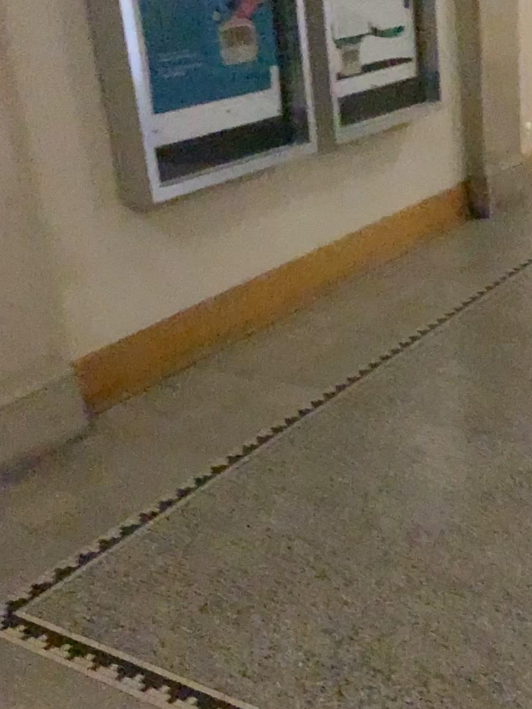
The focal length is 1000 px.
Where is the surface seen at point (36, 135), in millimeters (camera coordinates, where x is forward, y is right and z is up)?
(3449, -778, 744)

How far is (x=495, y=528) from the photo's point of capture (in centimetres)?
271

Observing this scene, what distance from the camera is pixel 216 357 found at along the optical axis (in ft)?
13.8

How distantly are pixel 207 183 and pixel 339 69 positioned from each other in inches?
43.4

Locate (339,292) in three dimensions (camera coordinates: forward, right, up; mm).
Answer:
(4887, 360, 306)

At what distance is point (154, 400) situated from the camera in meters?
3.84

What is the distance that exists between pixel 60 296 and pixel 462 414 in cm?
149

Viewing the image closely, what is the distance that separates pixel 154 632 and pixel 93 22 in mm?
2184

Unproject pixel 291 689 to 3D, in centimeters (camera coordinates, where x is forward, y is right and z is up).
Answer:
(219, 6, -73)

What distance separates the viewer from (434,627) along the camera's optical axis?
2.34 metres

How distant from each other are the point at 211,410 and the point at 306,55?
177 cm

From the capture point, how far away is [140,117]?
3.71 metres

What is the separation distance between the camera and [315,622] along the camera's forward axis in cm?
242

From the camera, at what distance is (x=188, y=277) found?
4216 mm

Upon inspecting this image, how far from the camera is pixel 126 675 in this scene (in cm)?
231

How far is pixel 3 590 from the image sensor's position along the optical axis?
2714 mm

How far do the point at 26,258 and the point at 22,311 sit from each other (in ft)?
0.58
